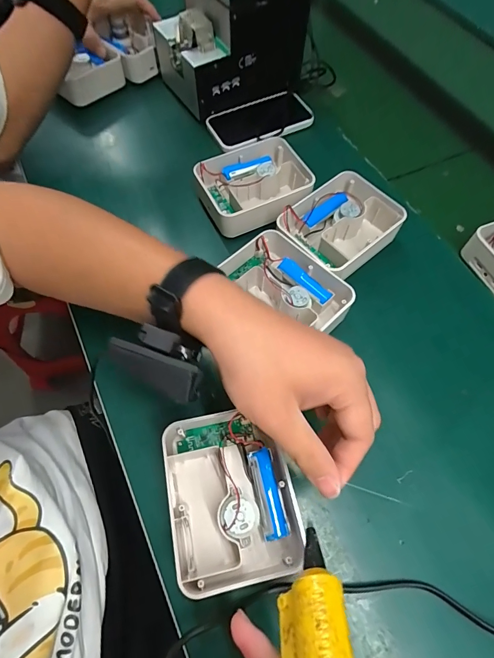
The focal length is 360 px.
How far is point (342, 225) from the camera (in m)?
0.405
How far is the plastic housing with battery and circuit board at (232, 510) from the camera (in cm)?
30.5
